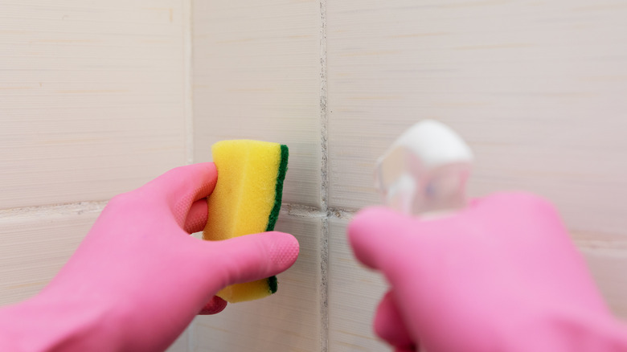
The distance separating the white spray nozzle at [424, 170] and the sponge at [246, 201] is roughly 13.9 centimetres.
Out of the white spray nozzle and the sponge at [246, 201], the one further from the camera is the sponge.
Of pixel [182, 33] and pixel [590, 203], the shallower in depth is pixel [590, 203].
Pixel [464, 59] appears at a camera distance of 40.2 centimetres.
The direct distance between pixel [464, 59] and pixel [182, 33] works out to 21.4 centimetres.
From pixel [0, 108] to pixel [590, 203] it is 33.8 centimetres.
